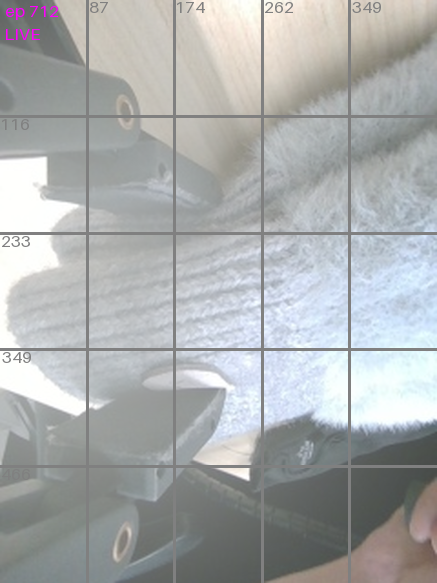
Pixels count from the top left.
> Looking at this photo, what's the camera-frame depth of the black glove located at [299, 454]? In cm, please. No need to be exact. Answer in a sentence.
The black glove located at [299, 454] is at a depth of 33 cm.
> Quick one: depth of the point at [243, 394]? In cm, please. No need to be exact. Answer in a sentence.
Measured from the camera, the point at [243, 394] is 10 cm away.
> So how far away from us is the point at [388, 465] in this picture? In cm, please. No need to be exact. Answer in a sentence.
The depth at the point at [388, 465] is 41 cm.
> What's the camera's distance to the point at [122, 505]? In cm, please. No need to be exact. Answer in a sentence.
The distance between the lens and the point at [122, 505] is 7 cm.
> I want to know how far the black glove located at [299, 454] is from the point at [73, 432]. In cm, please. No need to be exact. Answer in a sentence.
The real-world distance between the black glove located at [299, 454] and the point at [73, 432] is approximately 29 cm.
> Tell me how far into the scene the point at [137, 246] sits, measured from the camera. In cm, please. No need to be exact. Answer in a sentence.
The point at [137, 246] is at a depth of 9 cm.
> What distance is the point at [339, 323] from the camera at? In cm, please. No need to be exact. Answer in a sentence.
Looking through the camera, the point at [339, 323] is about 9 cm away.
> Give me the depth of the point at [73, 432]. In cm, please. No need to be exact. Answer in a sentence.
The distance from the camera to the point at [73, 432] comes out to 8 cm.
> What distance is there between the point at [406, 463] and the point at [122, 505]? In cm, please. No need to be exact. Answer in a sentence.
The distance from the point at [406, 463] to the point at [122, 505] is 42 cm.
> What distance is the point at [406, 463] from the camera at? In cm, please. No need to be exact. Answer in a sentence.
The distance from the camera to the point at [406, 463] is 41 cm.
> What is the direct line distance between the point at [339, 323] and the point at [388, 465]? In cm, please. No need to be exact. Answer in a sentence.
The distance separating the point at [339, 323] and the point at [388, 465] is roughly 39 cm.
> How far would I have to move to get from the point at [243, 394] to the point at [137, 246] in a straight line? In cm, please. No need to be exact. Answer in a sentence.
A straight line from the point at [243, 394] to the point at [137, 246] would be 4 cm long.
